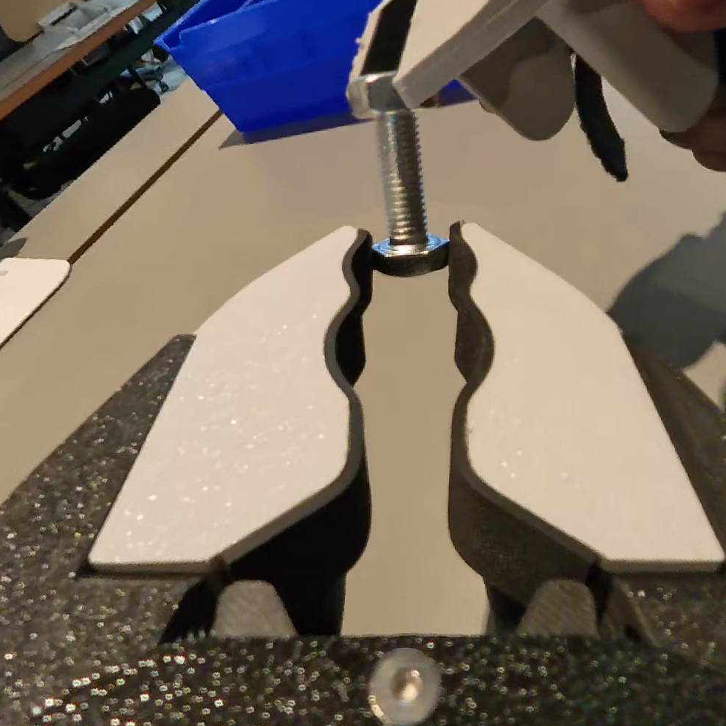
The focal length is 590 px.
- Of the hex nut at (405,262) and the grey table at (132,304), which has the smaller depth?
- The hex nut.
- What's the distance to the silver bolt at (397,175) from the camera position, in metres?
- 0.124 m.
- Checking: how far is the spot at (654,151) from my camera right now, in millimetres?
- 277 mm.
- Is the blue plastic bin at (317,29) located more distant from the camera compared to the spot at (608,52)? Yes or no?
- Yes.
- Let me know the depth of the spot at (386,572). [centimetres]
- 21.7 cm.
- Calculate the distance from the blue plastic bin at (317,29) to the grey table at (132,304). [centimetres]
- 23.8 cm.
